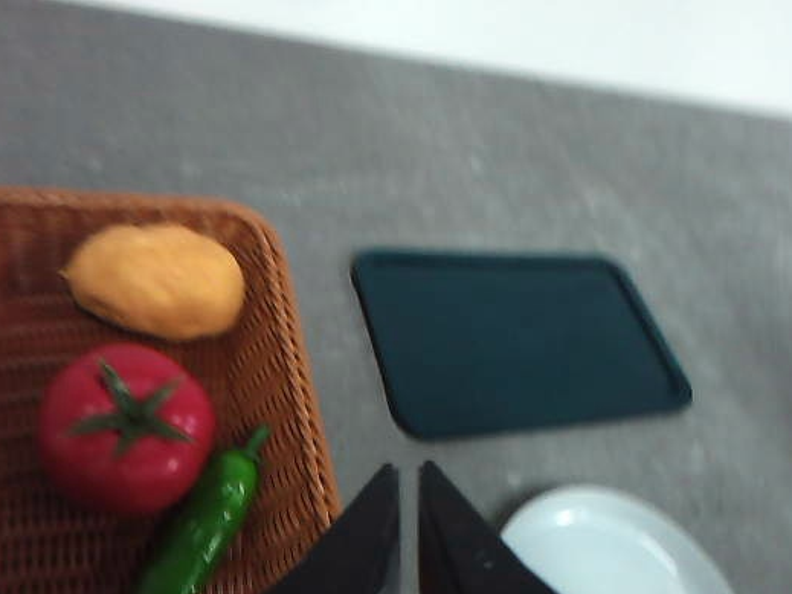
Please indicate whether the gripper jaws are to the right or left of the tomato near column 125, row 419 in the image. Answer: Right
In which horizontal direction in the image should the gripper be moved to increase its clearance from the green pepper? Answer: Right
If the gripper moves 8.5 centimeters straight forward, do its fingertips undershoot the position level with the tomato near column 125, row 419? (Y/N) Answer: Y
